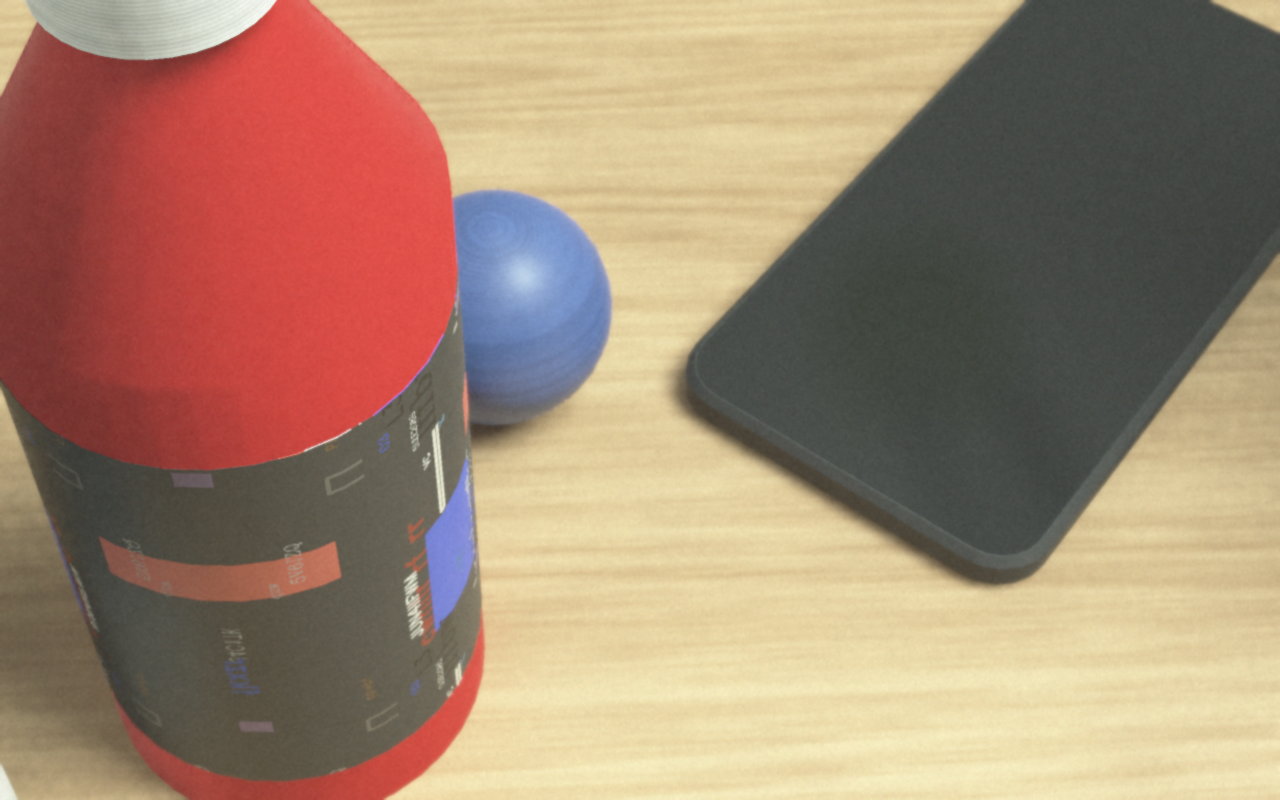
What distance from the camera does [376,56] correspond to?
1.465 feet

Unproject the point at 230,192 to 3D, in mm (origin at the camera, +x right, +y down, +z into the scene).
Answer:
(-47, -24, 237)

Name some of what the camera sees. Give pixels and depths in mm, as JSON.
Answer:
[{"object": "ball", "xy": [526, 304], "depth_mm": 355}]

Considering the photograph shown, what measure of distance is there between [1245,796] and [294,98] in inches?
7.94

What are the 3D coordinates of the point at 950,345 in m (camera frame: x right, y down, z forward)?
(0.059, -0.010, 0.390)

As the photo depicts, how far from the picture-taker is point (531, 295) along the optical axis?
0.36 m

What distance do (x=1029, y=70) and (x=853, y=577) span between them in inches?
5.14

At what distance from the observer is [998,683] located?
35.4 centimetres

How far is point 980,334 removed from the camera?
1.284 feet

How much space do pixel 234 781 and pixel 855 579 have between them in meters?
0.11

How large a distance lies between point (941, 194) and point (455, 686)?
14.9 centimetres

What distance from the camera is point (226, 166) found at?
0.773 feet

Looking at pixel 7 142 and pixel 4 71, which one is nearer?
pixel 7 142

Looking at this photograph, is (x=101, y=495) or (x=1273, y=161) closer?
(x=101, y=495)

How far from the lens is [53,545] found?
36.7 cm

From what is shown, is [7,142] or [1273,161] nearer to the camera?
[7,142]

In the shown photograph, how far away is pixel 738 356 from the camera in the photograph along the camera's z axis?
387 millimetres

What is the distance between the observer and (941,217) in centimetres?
41.0
